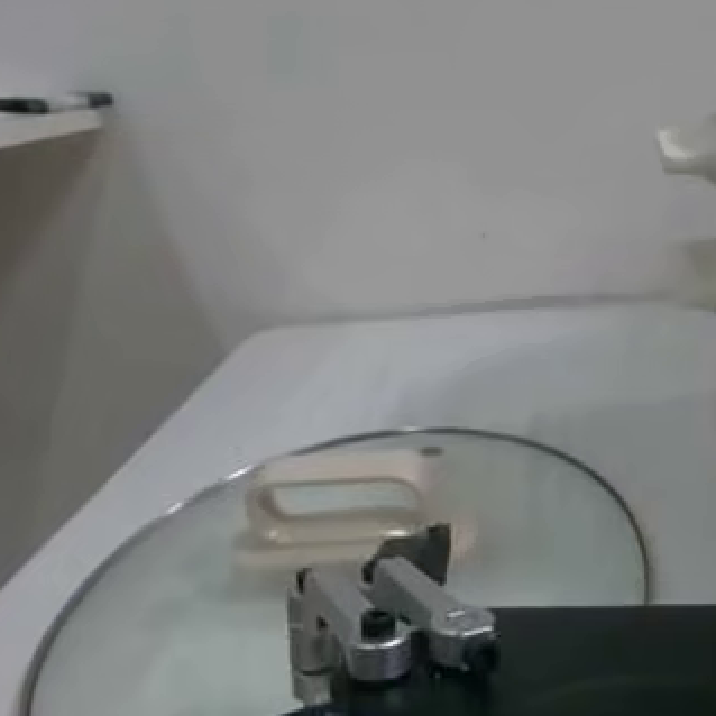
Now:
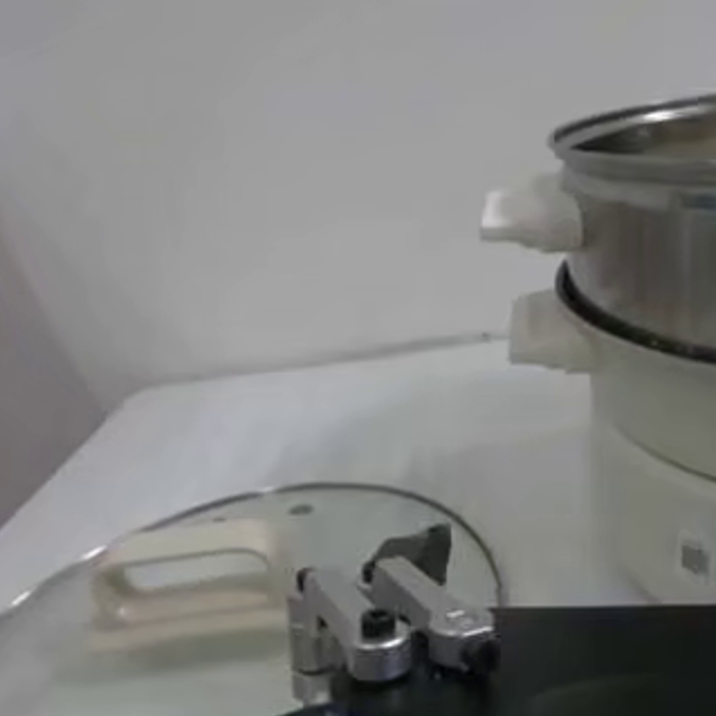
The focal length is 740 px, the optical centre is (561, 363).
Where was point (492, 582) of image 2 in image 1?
[633, 540]
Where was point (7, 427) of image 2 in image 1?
[136, 357]
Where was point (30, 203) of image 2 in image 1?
[170, 138]
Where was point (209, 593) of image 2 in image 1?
[355, 522]
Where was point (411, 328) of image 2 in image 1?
[528, 282]
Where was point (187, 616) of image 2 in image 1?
[332, 543]
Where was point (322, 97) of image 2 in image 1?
[457, 40]
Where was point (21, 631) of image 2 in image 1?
[166, 546]
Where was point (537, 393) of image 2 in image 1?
[661, 354]
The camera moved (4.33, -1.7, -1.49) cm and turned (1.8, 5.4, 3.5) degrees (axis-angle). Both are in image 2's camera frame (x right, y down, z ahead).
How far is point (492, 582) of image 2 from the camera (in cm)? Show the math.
In image 1: (633, 540)
Lens distortion: small
With the camera's turn undone = (633, 540) rotated by (-1.8, -5.4, -3.5) degrees = (575, 561)
Parallax in x = 575 - 492 = 83 px
Pixels from centre = 575 - 561 = 14 px
Depth = (focal length * move right - pixels from centre * move ahead) / parallax = (740 * 4.33 - 14 * (-1.49)) / 83 = (3204.2 - (-20.86)) / 83 = 3225.06 / 83 = 38.9 cm
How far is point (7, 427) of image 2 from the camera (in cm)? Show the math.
In image 1: (136, 357)
Lens distortion: too large to triangulate
Estimated depth ~ 70.1 cm
